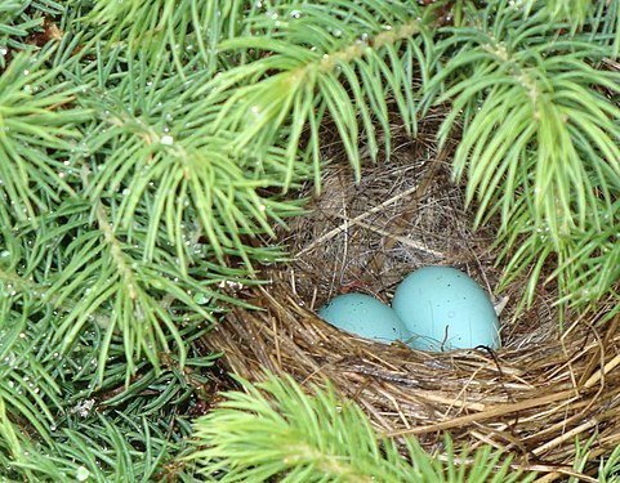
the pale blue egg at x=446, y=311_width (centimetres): 1.8
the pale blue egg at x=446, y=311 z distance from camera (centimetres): 31.2
